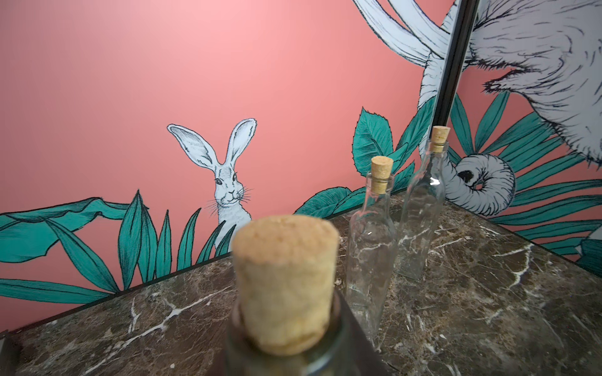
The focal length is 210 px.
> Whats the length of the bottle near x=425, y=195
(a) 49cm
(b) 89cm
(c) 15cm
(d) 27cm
d
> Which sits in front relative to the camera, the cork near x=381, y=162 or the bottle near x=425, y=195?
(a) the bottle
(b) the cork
b
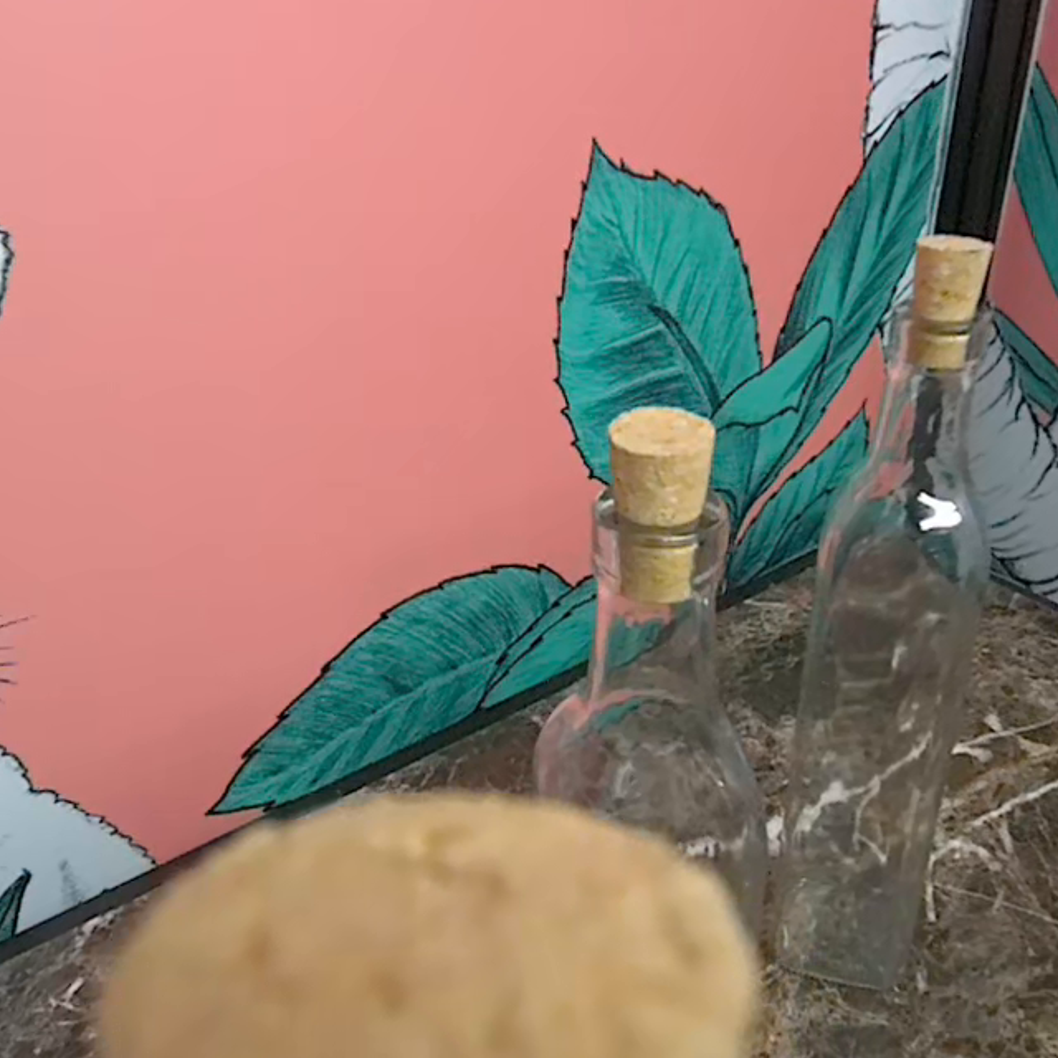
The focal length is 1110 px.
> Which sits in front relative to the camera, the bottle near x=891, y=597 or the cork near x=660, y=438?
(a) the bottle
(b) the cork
b
